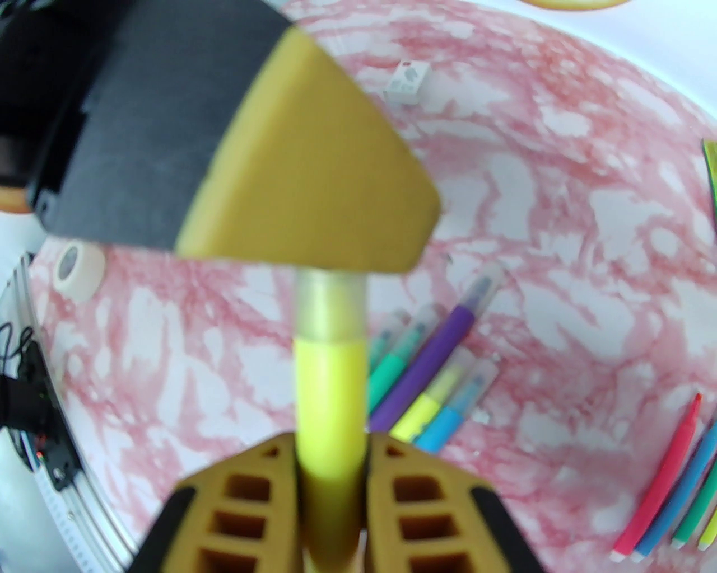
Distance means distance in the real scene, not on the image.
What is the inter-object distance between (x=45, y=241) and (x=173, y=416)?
1.351 ft

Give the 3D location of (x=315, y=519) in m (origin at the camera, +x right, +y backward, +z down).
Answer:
(-0.005, -0.075, 0.060)

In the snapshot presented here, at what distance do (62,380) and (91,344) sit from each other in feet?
0.23

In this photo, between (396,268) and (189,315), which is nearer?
(396,268)

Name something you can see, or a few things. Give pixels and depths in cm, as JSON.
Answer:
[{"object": "yellow pen", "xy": [330, 391], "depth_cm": 7.7}, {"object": "small white block", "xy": [408, 81], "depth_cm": 30.8}]

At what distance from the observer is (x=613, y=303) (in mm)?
193

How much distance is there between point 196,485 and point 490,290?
0.679ft

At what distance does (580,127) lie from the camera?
0.25 metres

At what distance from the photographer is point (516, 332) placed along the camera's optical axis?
21.0 cm

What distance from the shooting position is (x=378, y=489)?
6.3 centimetres

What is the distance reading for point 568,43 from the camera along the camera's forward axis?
29.6cm

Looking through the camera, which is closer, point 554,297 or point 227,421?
point 554,297

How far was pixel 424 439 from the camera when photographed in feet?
0.63

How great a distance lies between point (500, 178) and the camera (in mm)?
257

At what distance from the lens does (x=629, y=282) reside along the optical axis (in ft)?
0.63

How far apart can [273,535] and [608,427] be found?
218mm

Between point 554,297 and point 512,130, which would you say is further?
point 512,130

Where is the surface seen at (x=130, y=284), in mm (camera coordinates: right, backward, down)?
(-204, -331, 14)
